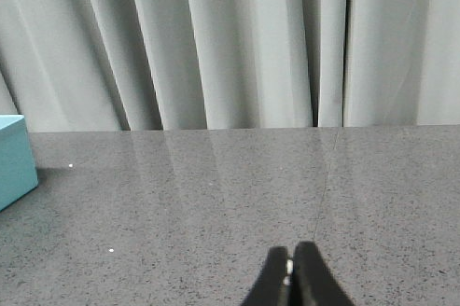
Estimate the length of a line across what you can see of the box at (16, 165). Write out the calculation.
Real size ~ 11.4 cm
Endpoints: (16, 115), (16, 201)
Size in pixels = 201 - 115 = 86 px
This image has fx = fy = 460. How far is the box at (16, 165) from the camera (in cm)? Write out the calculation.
Distance from the camera = focal length * real size / size in pixels = 460 * 11.4 / 86 = 61.0 cm
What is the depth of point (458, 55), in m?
0.697
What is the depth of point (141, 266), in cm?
46.6
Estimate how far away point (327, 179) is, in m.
0.597
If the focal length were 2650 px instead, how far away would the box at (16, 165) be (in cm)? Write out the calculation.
Distance from the camera = focal length * real size / size in pixels = 2650 * 11.4 / 86 = 351.3 cm
